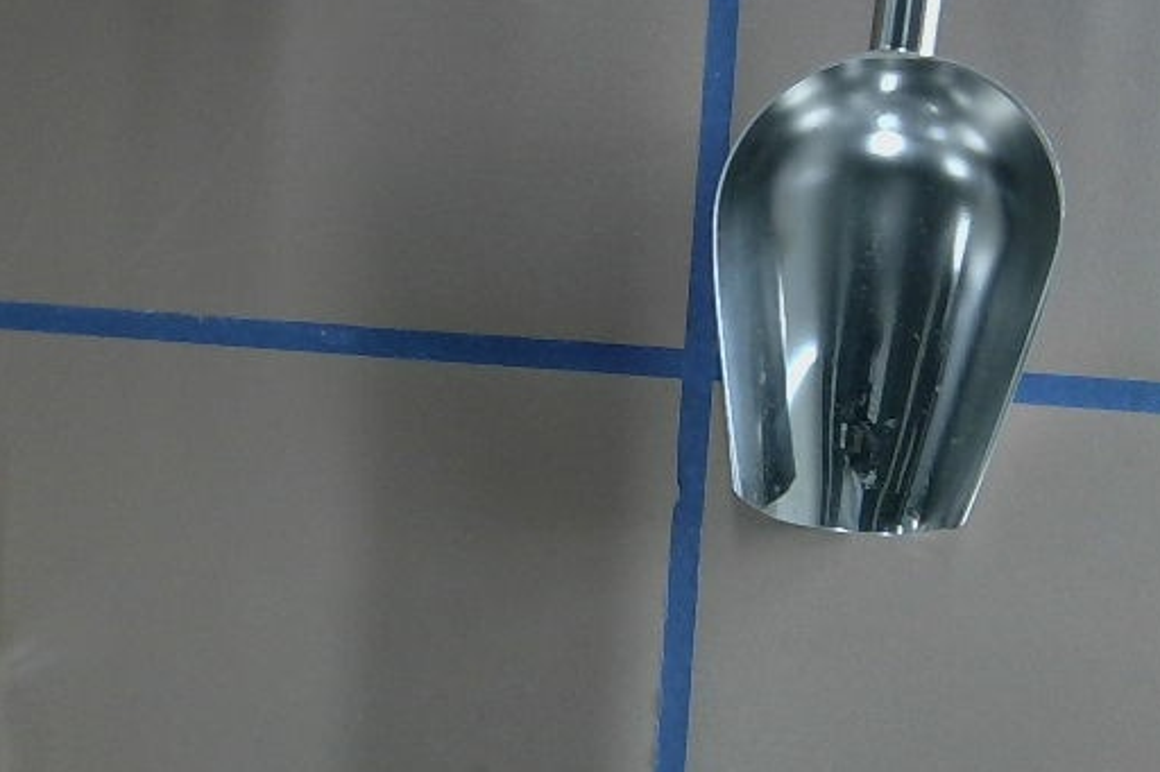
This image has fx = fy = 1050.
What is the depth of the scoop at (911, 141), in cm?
28.6
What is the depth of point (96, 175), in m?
0.363
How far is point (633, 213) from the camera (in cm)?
34.6
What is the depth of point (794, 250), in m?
0.311
